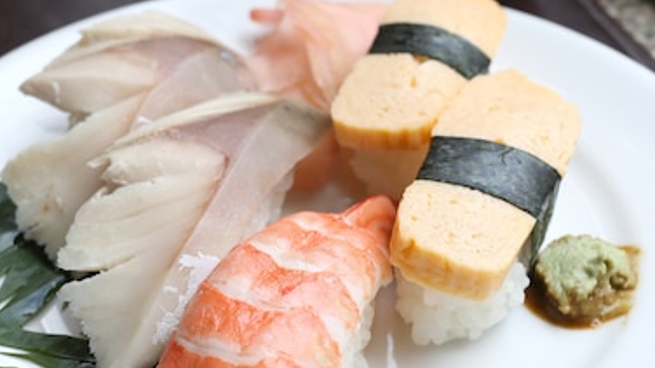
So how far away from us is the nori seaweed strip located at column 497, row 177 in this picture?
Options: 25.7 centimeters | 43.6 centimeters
43.6 centimeters
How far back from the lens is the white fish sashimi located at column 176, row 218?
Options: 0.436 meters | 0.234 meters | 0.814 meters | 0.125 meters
0.436 meters
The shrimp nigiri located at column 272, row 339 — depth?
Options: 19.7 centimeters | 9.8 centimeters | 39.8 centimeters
39.8 centimeters
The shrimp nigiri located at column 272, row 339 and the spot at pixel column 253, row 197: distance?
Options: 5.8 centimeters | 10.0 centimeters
5.8 centimeters
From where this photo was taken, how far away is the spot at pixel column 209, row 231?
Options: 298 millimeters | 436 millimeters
436 millimeters
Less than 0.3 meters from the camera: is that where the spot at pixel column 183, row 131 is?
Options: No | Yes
No
